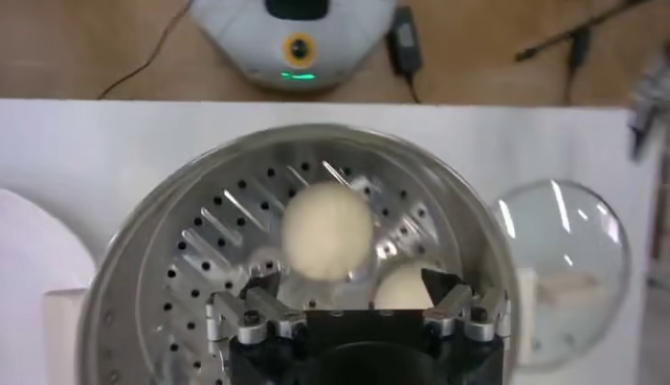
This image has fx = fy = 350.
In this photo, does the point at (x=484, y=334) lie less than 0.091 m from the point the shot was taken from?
No

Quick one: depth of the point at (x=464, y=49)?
Roughly 1.237 m from the viewpoint.

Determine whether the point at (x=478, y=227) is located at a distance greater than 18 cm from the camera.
Yes

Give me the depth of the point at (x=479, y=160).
It's roughly 0.464 m from the lens.

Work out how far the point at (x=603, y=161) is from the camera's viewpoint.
0.496 m from the camera.

